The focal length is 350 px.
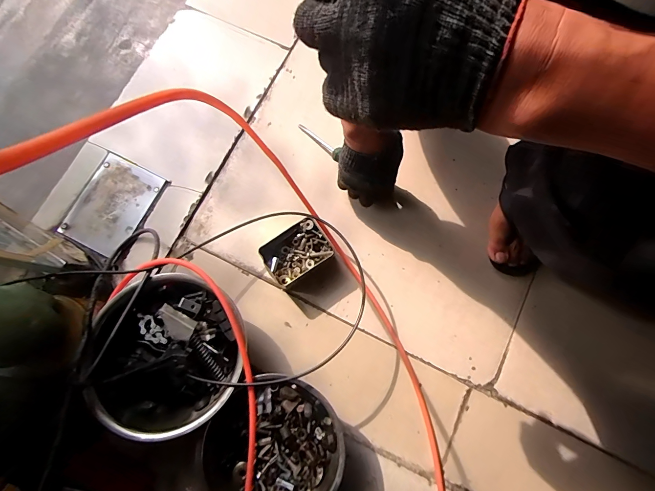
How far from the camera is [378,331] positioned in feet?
1.96

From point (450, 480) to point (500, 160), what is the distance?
0.55 meters

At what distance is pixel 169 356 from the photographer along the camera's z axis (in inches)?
20.37

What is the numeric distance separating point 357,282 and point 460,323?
19.2 cm

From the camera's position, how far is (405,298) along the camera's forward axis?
611 millimetres

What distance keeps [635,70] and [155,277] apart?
567mm

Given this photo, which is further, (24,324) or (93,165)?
(93,165)

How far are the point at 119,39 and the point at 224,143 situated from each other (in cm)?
36.8

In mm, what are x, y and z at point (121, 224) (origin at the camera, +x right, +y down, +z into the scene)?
(-373, -38, 629)

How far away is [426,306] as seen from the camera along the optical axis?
0.61m

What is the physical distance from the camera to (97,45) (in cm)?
74.6

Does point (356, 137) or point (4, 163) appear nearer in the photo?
point (4, 163)

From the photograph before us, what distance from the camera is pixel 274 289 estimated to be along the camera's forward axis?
616mm

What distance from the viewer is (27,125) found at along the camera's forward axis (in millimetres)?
739

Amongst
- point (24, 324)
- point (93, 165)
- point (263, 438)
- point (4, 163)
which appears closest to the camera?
point (4, 163)

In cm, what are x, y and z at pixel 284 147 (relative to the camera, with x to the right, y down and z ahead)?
(-8.2, -18.7, 66.7)

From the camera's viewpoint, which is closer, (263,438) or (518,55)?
(518,55)

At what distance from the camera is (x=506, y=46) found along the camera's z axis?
17.9 cm

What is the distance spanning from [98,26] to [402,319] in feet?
2.91

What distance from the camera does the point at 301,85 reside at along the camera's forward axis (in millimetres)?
693

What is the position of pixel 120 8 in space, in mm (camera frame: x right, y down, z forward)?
(-459, -527, 771)

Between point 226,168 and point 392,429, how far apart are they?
54.6 cm

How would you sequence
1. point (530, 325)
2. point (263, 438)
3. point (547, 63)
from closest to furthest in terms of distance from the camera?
point (547, 63)
point (263, 438)
point (530, 325)
